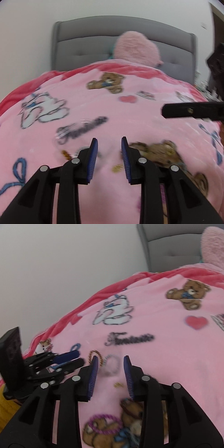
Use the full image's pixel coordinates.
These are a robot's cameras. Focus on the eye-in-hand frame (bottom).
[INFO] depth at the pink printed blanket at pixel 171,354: 23 cm
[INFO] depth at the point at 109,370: 29 cm
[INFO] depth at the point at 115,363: 30 cm
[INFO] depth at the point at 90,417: 20 cm
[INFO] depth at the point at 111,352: 33 cm
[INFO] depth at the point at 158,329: 31 cm
